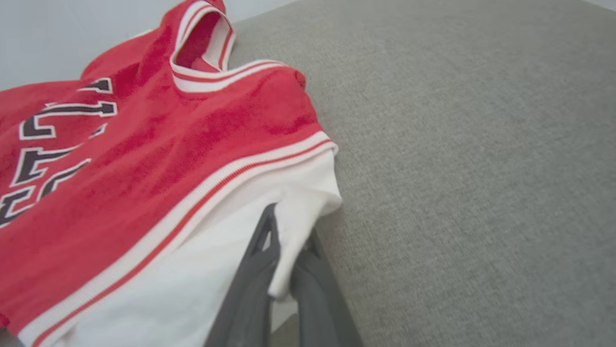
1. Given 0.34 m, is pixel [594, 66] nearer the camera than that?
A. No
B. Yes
B.
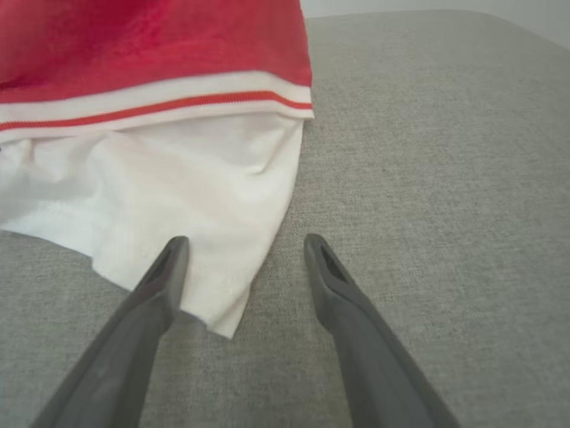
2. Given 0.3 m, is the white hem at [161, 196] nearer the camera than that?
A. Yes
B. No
A.
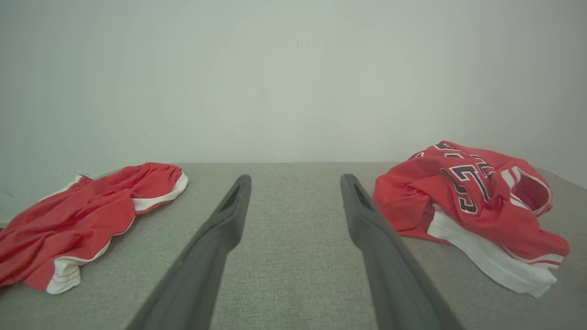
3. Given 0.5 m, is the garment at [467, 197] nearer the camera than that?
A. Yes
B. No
A.
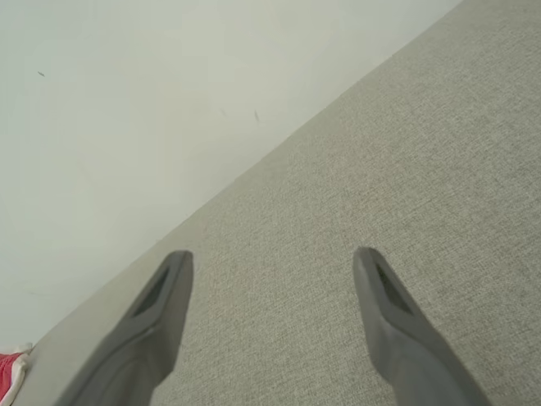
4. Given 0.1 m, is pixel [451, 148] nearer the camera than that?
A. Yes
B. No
B.
